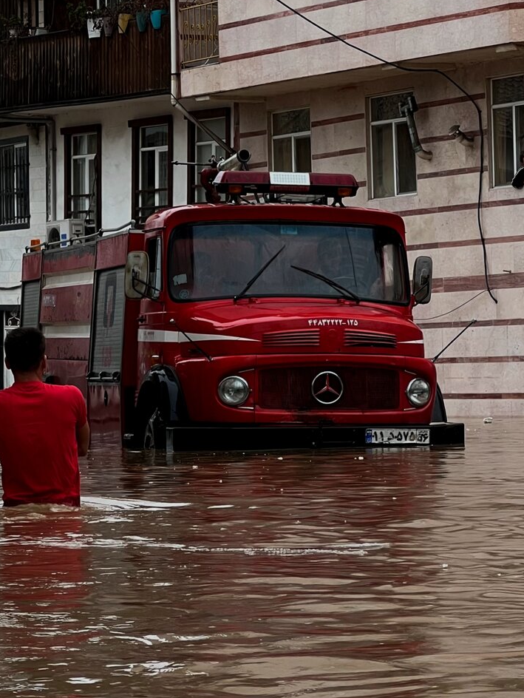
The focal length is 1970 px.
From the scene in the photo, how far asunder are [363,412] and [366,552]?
857cm

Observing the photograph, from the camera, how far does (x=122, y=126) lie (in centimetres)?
3839

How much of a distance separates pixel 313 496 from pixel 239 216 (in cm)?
587

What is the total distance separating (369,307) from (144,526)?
25.3 ft

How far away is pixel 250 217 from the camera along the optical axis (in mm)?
18839

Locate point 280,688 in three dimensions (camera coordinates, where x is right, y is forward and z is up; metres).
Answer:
(0.06, 5.90, -1.01)

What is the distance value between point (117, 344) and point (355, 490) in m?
7.59

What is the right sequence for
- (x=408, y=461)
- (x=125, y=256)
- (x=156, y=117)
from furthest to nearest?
(x=156, y=117), (x=125, y=256), (x=408, y=461)

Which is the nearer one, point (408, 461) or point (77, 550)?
point (77, 550)

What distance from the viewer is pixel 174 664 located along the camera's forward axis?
20.9ft

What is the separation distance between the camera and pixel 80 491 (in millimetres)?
14633

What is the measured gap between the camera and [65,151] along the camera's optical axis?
39916mm

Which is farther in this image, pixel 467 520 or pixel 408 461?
pixel 408 461

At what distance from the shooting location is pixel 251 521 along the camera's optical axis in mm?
11612

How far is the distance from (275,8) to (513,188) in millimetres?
5578

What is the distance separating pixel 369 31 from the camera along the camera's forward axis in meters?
30.3

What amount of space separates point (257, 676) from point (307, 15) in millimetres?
26280

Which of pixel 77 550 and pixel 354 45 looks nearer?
pixel 77 550

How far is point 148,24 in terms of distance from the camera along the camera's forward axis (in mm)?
36026

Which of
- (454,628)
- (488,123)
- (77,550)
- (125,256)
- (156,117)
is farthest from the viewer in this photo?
(156,117)

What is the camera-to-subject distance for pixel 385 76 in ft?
103

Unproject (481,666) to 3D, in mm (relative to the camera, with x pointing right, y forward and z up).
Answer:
(693, 6212, -1002)

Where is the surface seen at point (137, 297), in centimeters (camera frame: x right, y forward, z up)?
(-120, 1902, 50)
